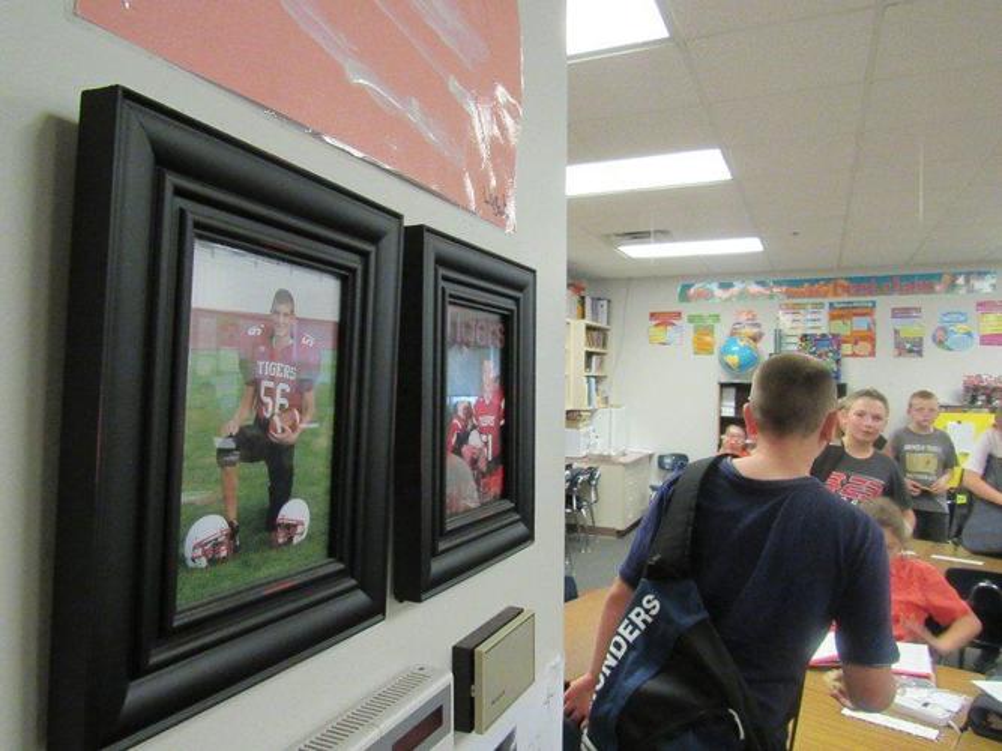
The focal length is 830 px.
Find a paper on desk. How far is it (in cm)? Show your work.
Location: (902, 667)
Endpoints: (814, 651), (932, 663)
Apparent span = √((932 − 814)² + (663 − 651)²) = 119 px
True span ≈ 24.3 cm
Distance from the camera = focal length × true span / apparent span = 830 × 24.3 / 119 = 169.5 cm
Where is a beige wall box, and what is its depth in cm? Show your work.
Location: (493, 669)
Endpoints: (463, 730), (522, 610)
Apparent span = √((522 − 463)² + (730 − 610)²) = 134 px
True span ≈ 12.2 cm
Distance from the camera = focal length × true span / apparent span = 830 × 12.2 / 134 = 75.6 cm
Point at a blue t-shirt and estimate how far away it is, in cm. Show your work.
Location: (781, 579)
Endpoints: (667, 482), (890, 663)
Apparent span = √((890 − 667)² + (663 − 482)²) = 287 px
True span ≈ 40.3 cm
Distance from the camera = focal length × true span / apparent span = 830 × 40.3 / 287 = 116.5 cm
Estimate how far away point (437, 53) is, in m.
0.702
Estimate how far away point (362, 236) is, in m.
0.597
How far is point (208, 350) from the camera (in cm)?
49.9
